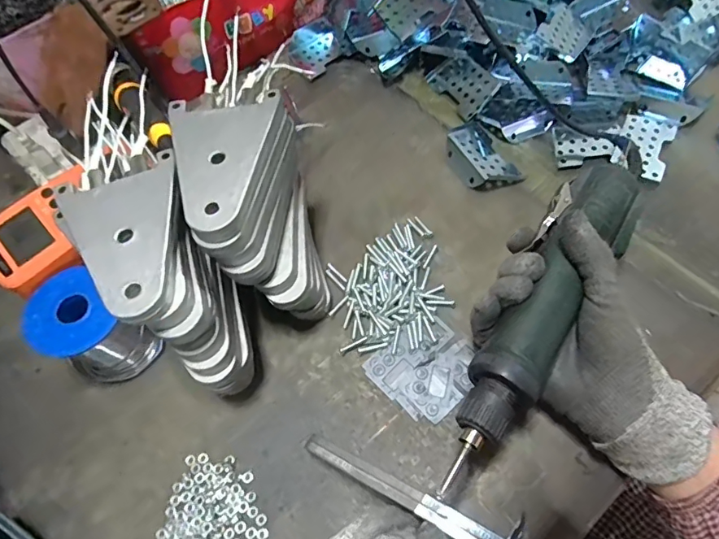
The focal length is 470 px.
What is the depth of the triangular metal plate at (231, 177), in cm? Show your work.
Endpoints: (222, 107), (222, 241)
Physical span ~ 7.8 cm
Span in pixels = 241 - 107 = 134 px
Depth = focal length * physical span / span in pixels = 470 * 7.8 / 134 = 27.4 cm
